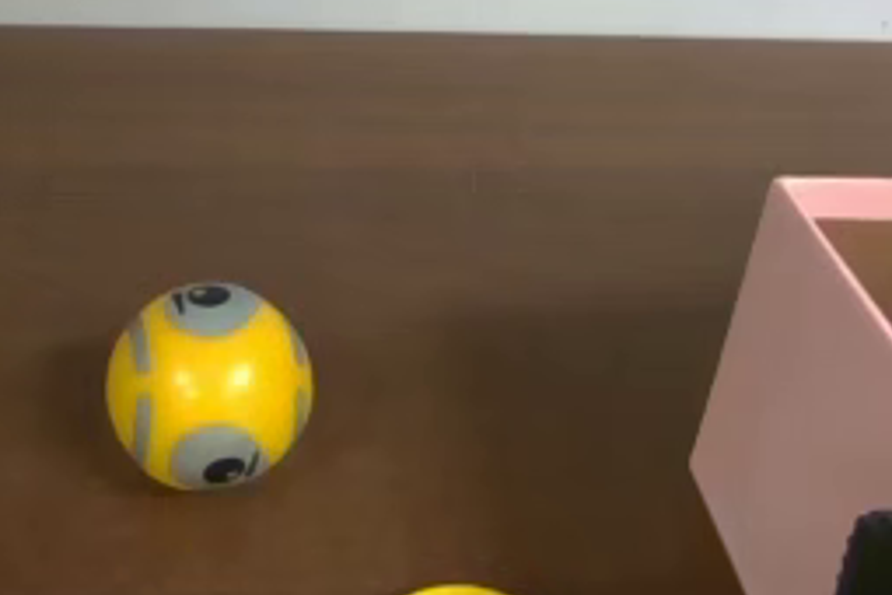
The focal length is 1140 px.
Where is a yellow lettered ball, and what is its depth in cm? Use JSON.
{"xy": [208, 383], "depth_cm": 30.5}
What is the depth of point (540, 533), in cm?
32.4
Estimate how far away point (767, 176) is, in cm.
50.9
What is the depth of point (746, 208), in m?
0.48
